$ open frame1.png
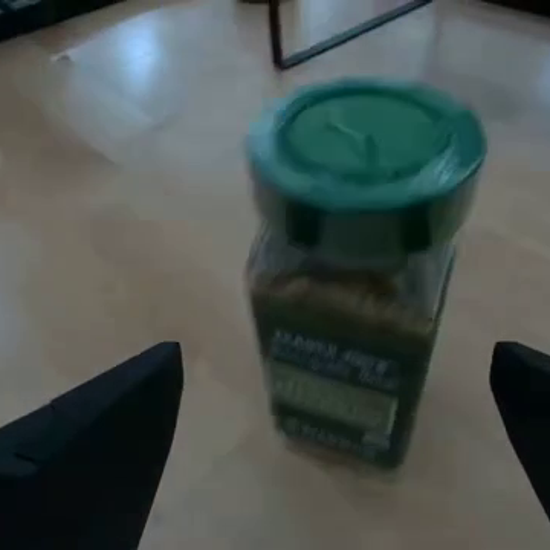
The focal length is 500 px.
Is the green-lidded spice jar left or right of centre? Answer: right
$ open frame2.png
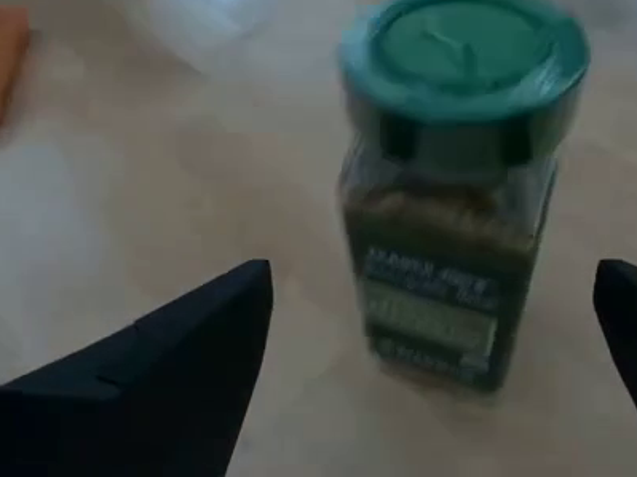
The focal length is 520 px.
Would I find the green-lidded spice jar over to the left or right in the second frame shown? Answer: right
